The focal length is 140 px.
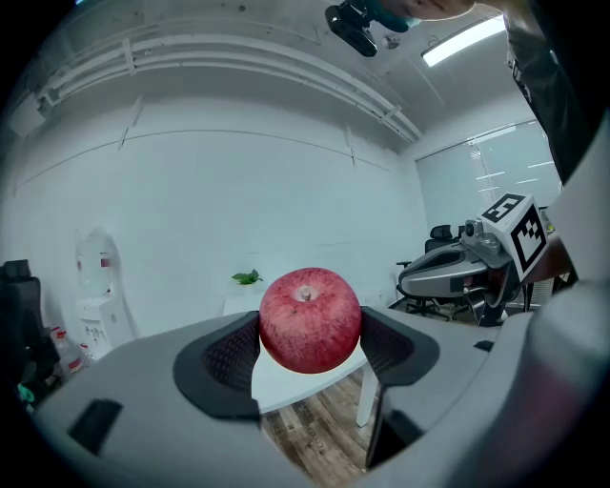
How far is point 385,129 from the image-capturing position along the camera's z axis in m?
1.999

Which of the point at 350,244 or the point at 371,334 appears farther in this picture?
the point at 350,244

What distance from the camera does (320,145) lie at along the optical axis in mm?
1355

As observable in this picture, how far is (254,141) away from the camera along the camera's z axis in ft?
3.467

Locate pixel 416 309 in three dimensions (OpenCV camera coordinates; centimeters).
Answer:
(142.9, 86.1, 148.7)

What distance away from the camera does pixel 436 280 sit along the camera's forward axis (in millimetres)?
127

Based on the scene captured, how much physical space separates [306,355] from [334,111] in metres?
2.302

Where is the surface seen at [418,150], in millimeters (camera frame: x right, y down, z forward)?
(1839, -1511, 1746)

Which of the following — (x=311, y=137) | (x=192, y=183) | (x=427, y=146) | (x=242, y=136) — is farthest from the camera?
(x=427, y=146)

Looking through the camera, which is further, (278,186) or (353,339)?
(278,186)

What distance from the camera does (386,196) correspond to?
1.802m

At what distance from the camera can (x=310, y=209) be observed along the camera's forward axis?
4.195ft

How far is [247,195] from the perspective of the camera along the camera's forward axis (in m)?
1.041

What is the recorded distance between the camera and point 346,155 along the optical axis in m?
1.506

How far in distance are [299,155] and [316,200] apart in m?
0.465

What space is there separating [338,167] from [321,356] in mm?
1678

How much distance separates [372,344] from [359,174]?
1.855 m

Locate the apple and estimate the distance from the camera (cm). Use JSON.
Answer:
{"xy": [309, 319], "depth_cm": 7.3}
